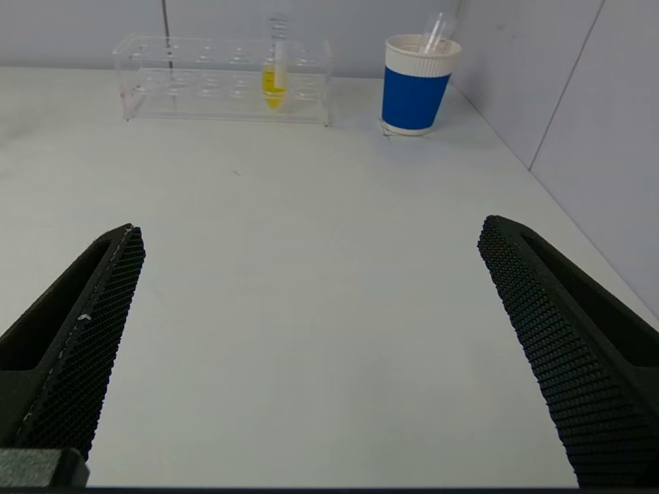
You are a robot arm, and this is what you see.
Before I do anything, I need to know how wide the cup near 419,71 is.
Somewhere near 6.3 centimetres.
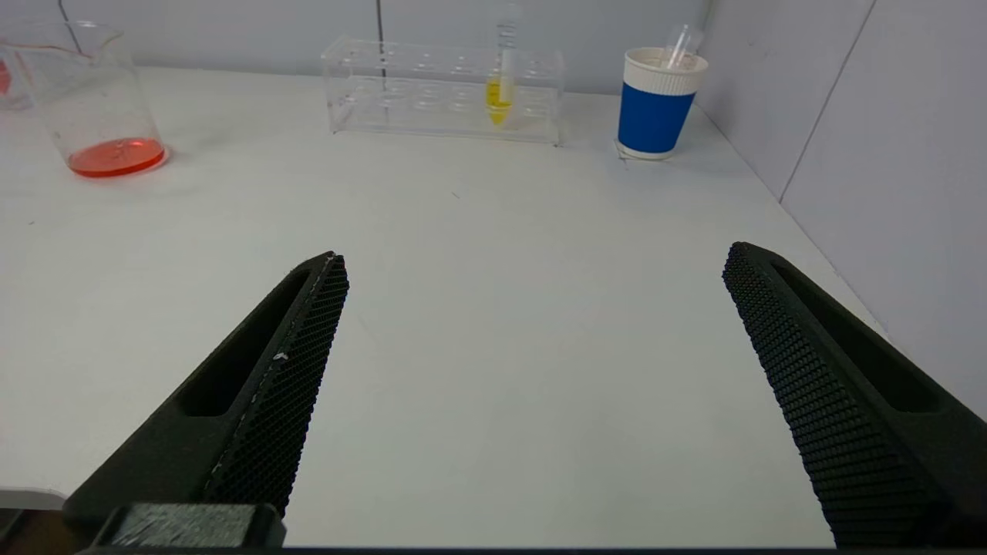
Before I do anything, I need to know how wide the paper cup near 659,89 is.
Somewhere near 6.3 centimetres.
